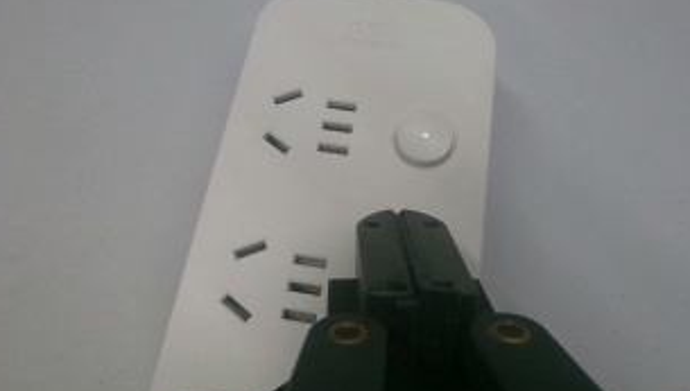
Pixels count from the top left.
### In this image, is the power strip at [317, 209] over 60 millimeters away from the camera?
Yes

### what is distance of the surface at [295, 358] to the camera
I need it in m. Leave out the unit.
0.103

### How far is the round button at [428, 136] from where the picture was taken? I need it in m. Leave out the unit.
0.122

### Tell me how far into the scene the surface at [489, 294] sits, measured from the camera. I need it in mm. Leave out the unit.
140

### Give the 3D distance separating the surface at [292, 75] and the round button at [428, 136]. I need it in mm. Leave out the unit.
39

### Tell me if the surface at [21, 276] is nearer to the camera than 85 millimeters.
No

